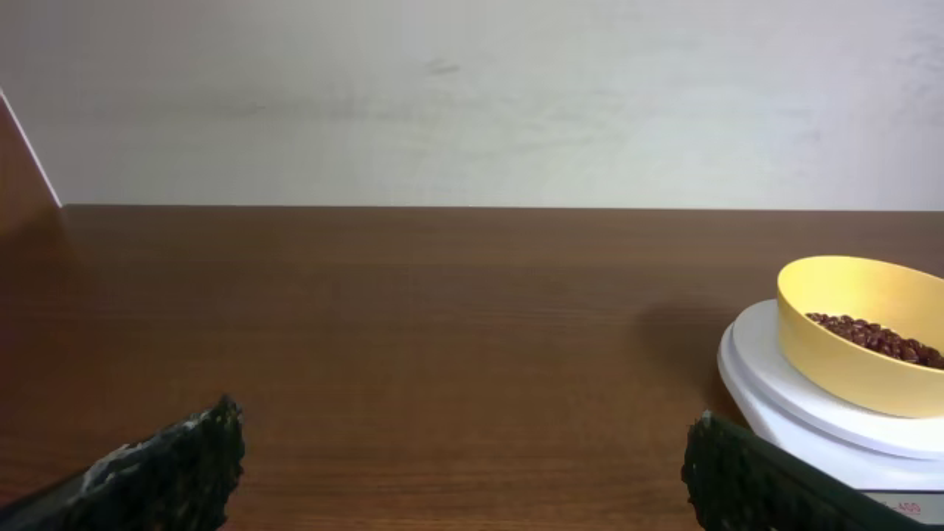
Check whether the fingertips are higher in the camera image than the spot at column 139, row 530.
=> yes
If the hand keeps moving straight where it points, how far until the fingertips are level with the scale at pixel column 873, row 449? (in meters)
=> approx. 0.125 m
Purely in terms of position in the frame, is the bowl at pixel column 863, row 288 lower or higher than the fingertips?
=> higher
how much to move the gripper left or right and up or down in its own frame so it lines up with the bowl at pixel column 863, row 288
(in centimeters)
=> 27.5 cm to the right, 8.8 cm down
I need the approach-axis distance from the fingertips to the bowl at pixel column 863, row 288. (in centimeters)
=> approx. 22.2 cm
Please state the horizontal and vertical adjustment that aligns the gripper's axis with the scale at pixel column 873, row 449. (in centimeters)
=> 22.8 cm to the right, 13.9 cm down
